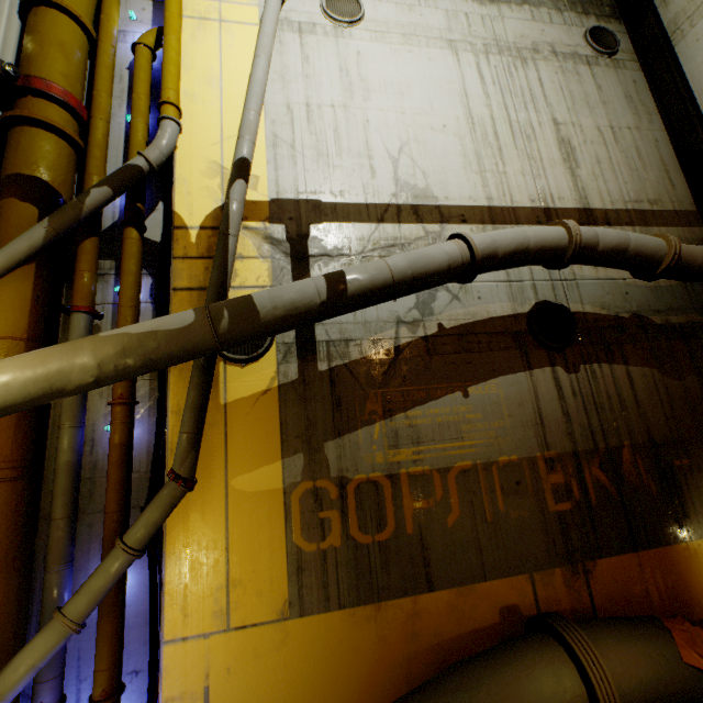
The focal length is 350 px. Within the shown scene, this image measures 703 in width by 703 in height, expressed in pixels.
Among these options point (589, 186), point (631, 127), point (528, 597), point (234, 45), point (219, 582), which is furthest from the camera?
point (631, 127)

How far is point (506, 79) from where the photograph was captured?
22.5 ft

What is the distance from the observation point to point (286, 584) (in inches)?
158

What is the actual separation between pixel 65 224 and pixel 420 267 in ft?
14.3

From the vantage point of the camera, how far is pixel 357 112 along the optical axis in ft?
19.7

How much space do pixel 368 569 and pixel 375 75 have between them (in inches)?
309

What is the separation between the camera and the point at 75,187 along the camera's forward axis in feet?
17.4

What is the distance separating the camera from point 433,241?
5578mm

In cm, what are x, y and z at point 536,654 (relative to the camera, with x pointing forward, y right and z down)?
(330, 174, 284)

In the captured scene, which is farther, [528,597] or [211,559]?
[528,597]

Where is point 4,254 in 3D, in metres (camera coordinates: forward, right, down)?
(4.06, -4.00, -1.12)

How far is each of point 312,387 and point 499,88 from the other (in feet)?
22.3

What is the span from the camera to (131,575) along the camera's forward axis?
13.7ft

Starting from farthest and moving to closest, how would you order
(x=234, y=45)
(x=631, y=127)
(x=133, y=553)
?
1. (x=631, y=127)
2. (x=234, y=45)
3. (x=133, y=553)

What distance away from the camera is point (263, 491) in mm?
4230

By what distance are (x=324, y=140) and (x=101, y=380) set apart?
4.85 m

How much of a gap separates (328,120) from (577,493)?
6.88 meters

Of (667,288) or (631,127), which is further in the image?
(631,127)

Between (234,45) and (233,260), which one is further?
(234,45)

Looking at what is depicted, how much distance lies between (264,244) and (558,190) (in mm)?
5300

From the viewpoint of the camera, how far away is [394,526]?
14.4ft

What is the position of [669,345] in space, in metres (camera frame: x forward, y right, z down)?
(5.82, 5.26, -0.10)

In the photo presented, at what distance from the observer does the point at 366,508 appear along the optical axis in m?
4.38
